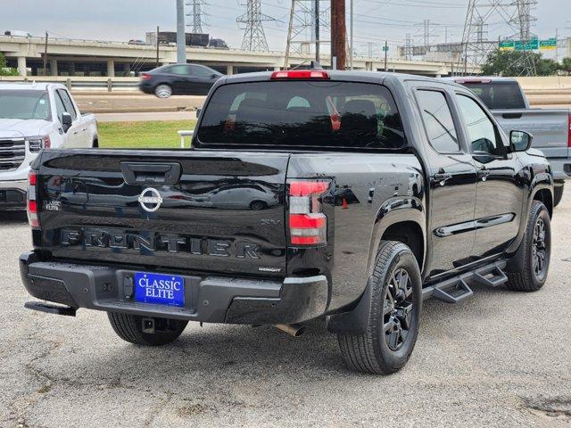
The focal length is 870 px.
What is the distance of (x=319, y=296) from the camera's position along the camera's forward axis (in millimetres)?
4613

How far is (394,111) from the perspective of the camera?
5.93 metres

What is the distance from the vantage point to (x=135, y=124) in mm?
30891

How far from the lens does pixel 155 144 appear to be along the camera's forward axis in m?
24.4

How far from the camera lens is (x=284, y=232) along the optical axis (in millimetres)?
4496

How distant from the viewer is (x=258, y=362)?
18.7 feet

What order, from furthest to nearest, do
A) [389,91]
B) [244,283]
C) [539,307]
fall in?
[539,307], [389,91], [244,283]

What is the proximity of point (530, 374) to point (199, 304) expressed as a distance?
7.27 ft

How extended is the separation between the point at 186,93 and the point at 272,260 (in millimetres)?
36155

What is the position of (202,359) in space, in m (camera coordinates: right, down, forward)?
(-0.55, 0.97, 5.77)

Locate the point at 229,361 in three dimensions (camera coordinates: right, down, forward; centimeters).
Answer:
(-37, 97, 571)

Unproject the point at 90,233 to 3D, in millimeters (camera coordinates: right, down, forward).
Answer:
(-1123, 111, 5012)

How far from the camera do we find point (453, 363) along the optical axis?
224 inches

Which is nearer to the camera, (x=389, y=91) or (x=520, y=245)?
(x=389, y=91)

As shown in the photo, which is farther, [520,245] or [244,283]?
[520,245]

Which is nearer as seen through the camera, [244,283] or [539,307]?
[244,283]

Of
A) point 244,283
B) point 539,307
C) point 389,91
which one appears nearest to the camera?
point 244,283

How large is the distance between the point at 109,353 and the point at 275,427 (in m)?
1.86

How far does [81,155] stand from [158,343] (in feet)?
5.64

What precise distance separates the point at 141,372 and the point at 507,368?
233 cm

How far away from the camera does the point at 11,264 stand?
9383mm

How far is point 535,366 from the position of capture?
18.4 feet

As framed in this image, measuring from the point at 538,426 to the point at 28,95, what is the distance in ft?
38.1
